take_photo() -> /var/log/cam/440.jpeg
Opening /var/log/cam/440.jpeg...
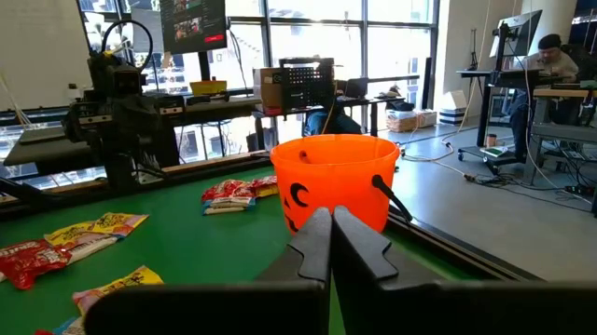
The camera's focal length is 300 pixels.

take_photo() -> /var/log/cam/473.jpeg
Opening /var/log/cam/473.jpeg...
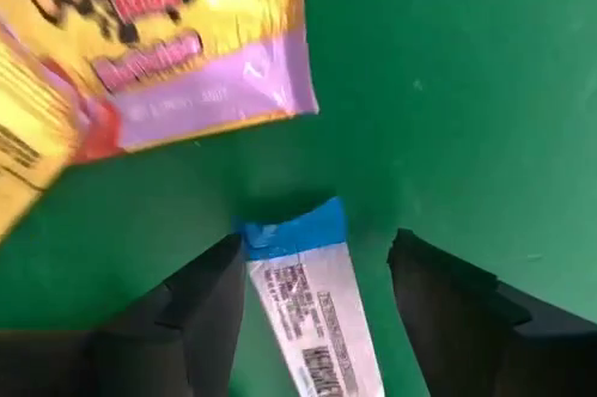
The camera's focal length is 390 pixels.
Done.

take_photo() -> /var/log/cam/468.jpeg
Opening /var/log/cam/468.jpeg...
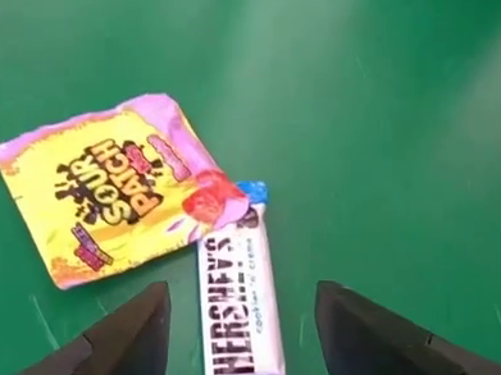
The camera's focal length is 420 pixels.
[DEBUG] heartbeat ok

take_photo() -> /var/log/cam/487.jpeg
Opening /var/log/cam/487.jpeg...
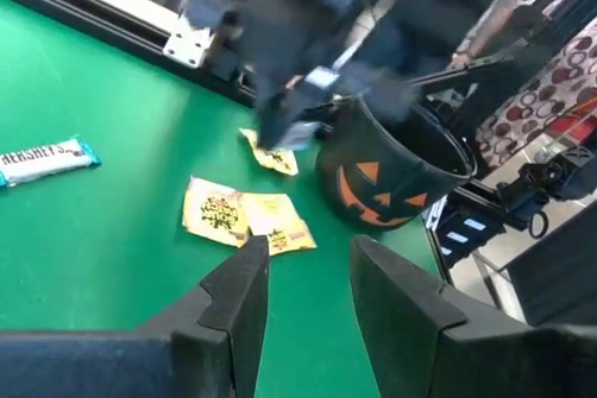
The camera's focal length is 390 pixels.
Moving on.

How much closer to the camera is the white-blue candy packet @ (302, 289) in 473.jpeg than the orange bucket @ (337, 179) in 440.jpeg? 239 millimetres
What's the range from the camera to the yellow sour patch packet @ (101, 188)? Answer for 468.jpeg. about 159 millimetres
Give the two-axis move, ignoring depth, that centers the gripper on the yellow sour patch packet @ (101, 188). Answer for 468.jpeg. left by 52 millimetres and up by 16 millimetres
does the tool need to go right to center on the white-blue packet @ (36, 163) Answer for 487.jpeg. no
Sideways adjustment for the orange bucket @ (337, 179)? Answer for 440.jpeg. right by 28 millimetres
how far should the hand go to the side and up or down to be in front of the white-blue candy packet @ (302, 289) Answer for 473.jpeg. left by 5 millimetres and down by 15 millimetres
